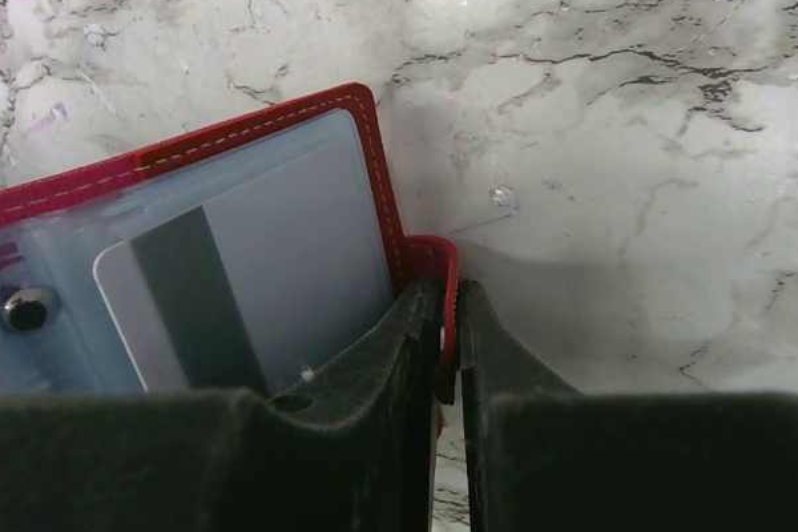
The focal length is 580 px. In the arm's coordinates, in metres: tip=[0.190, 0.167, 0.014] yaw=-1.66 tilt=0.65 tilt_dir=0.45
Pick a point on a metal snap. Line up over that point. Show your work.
Metal snap: pixel (29, 305)
Going straight down, the gripper lands at: (456, 286)
Gap right in the image ~ -0.048 m
Gap up in the image ~ 0.022 m (measured parallel to the ground, though from here the point appears below the landing spot)
Image right, in the arm's axes = (cos(yaw), sin(yaw)) = (cos(-1.66), sin(-1.66)) = (-0.089, -0.996)
Image up, in the arm's axes = (-sin(yaw), cos(yaw)) = (0.996, -0.089)
Move = gap right * image right + gap up * image up = -0.048 * (-0.089, -0.996) + 0.022 * (0.996, -0.089) = (0.026, 0.046) m
Target = tip + move = (0.190, 0.167) + (0.026, 0.046) = (0.216, 0.213) m
Distance to move = sqrt(0.026**2 + 0.046**2) = 0.053 m
Already lined up (within 0.02 m)? 0.053 >= 0.02, so no
